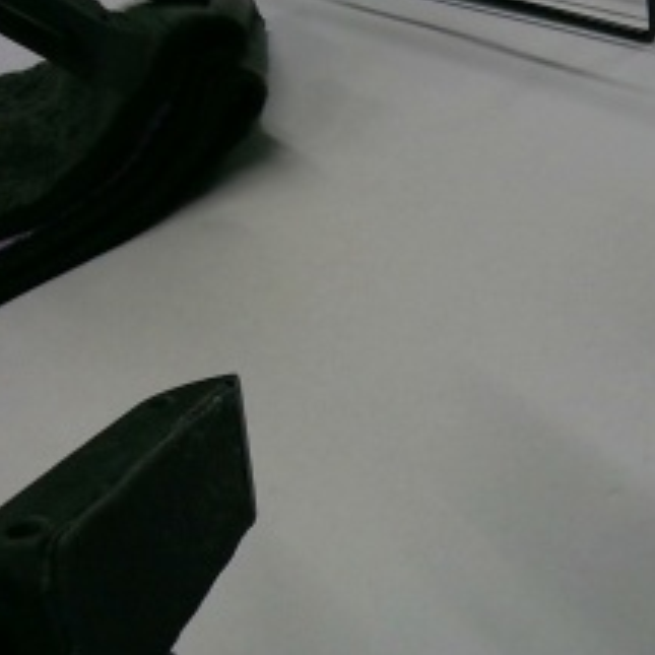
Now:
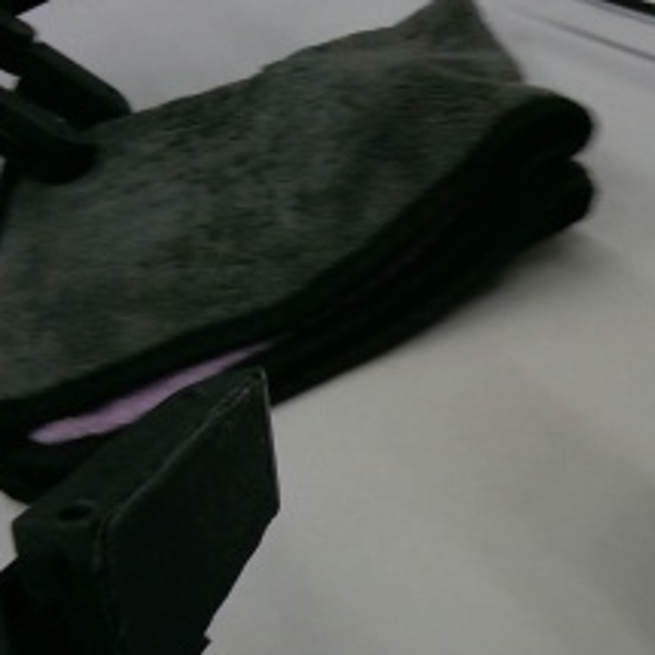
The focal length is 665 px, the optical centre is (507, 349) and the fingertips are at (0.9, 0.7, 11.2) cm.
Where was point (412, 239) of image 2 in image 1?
[134, 143]
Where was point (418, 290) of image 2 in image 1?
[147, 184]
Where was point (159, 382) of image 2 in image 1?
out of view
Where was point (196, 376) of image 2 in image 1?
out of view
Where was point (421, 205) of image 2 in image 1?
[131, 112]
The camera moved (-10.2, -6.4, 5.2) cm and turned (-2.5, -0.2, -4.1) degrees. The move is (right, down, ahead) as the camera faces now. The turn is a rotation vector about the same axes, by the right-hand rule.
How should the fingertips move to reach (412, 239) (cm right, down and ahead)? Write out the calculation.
In image 1: (134, 143)
Lens distortion: small
Without the rotation = (134, 143) rotated by (2.5, 0.2, 4.1) degrees = (148, 85)
Shift in x = 148 - 412 = -264 px
Pixels from centre = 148 - 507 = -359 px
Depth = (focal length × move right - pixels from centre × move ahead) / shift = (665 × (-10.2) - (-359) × 5.2) / (-264) = (-6783 - (-1866.8)) / (-264) = -4916.2 / (-264) = 18.6 cm
Right of the camera = (x - centre x) × depth / focal length = (412 - 507) × 18.6 / 665 = -2.7 cm
Down from the camera = (y - centre y) × depth / focal length = (239 - 349) × 18.6 / 665 = -3.1 cm
Offset = (right, down, depth) - fingertips = (-2.7, -3.1, 18.6) - (0.9, 0.7, 11.2) = (-3.6, -3.8, 7.4) cm
Would closing now pinch that exact spot? no
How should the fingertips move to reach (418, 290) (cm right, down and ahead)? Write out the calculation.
In image 1: (147, 184)
Lens distortion: small
Without the rotation = (147, 184) rotated by (2.5, 0.2, 4.1) degrees = (159, 128)
Shift in x = 159 - 418 = -259 px
Pixels from centre = 159 - 507 = -348 px
Depth = (focal length × move right - pixels from centre × move ahead) / shift = (665 × (-10.2) - (-348) × 5.2) / (-259) = (-6783 - (-1809.6)) / (-259) = -4973.4 / (-259) = 19.2 cm
Right of the camera = (x - centre x) × depth / focal length = (418 - 507) × 19.2 / 665 = -2.6 cm
Down from the camera = (y - centre y) × depth / focal length = (290 - 349) × 19.2 / 665 = -1.7 cm
Offset = (right, down, depth) - fingertips = (-2.6, -1.7, 19.2) - (0.9, 0.7, 11.2) = (-3.5, -2.4, 8.0) cm
Would closing now pinch that exact spot? no
